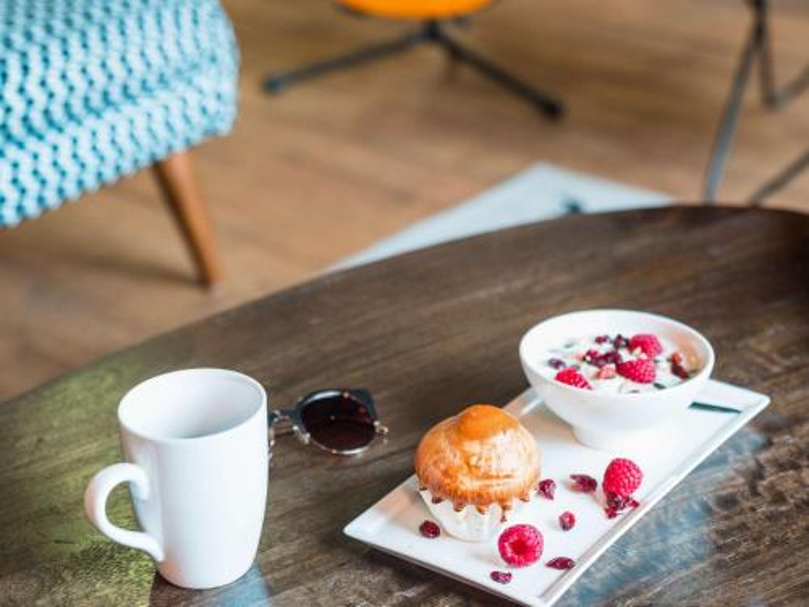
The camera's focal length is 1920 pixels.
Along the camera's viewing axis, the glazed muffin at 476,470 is 114 cm out.
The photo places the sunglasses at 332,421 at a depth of 127 cm.
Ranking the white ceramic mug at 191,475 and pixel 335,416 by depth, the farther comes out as pixel 335,416.
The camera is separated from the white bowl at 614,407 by 120 cm.
